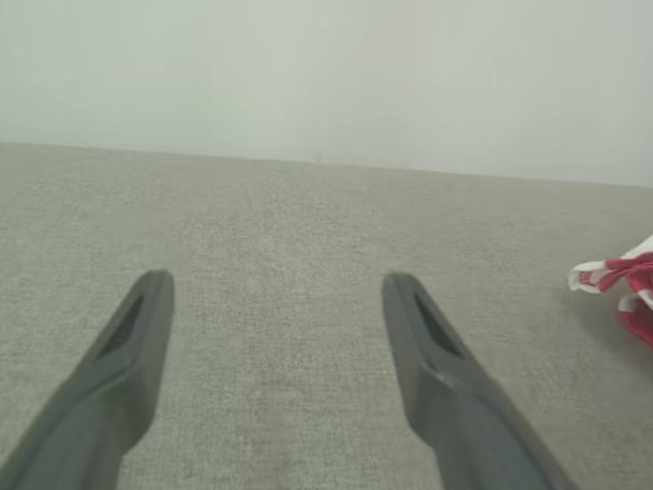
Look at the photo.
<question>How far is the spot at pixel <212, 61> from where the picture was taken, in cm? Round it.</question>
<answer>~55 cm.</answer>
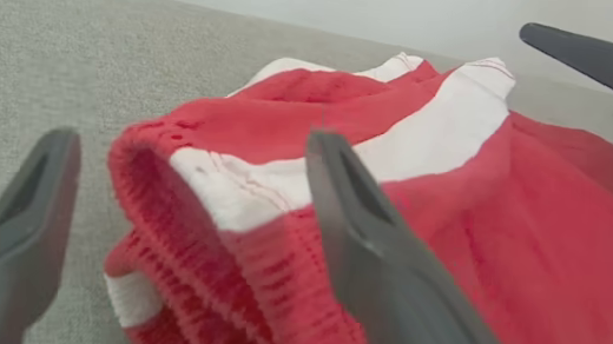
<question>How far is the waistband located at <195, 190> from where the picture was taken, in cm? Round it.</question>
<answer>~12 cm.</answer>
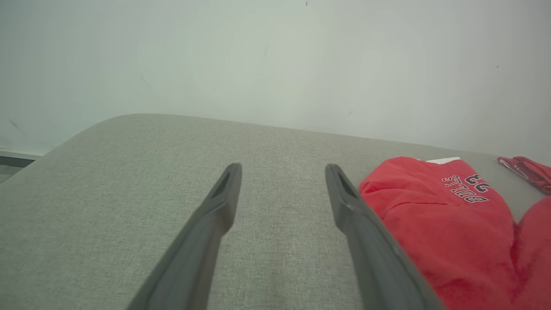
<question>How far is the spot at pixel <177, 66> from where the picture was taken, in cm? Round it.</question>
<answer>~55 cm.</answer>
